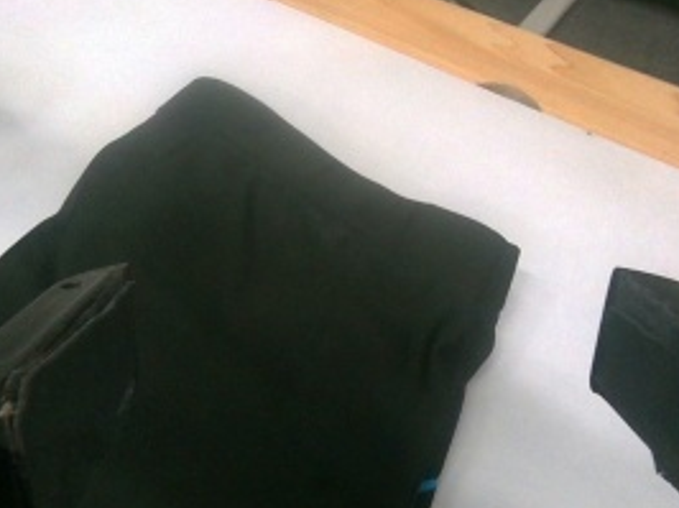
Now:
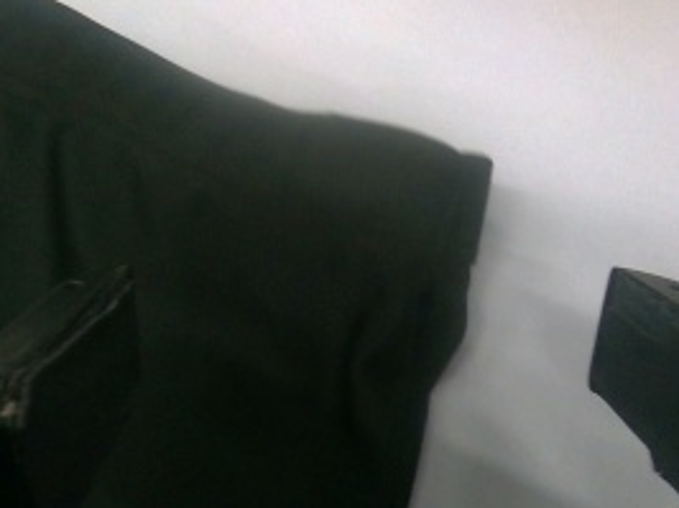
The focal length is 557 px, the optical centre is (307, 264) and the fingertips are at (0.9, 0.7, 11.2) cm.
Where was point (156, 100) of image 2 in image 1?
[319, 175]
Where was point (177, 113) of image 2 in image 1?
[331, 186]
